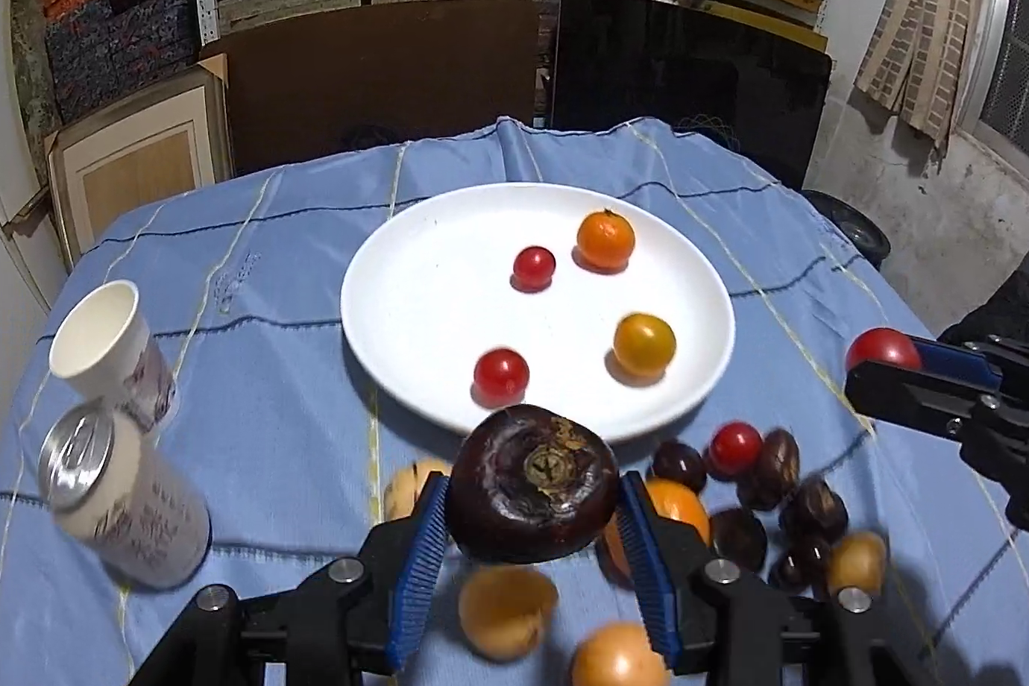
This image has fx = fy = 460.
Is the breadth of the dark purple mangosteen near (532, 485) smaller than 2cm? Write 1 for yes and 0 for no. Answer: 0
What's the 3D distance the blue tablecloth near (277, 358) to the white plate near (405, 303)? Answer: about 9.5cm
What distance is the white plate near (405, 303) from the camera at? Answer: about 30.0cm
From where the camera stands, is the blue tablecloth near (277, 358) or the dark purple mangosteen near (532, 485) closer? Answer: the dark purple mangosteen
